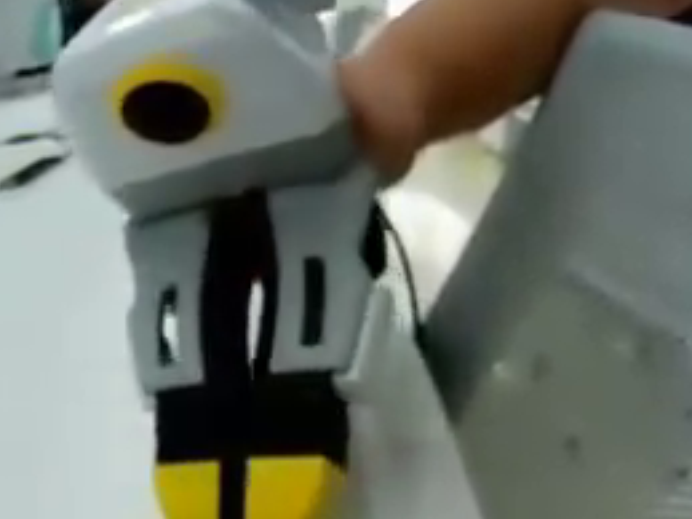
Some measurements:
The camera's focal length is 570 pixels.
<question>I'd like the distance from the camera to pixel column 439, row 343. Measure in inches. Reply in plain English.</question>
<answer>From the viewpoint of this photo, pixel column 439, row 343 is 11.2 inches away.</answer>
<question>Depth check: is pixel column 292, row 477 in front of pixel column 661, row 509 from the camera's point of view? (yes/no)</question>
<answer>Yes.</answer>
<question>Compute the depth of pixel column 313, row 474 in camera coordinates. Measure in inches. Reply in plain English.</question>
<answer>The range from the camera to pixel column 313, row 474 is 5.1 inches.</answer>
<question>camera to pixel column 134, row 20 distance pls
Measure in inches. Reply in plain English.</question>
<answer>The depth of pixel column 134, row 20 is 5.0 inches.</answer>
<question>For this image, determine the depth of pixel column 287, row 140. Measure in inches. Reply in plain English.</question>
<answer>From the lens, pixel column 287, row 140 is about 6.0 inches away.</answer>
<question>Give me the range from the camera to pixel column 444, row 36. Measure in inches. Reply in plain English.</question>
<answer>Pixel column 444, row 36 appears at a camera distance of 9.7 inches.</answer>
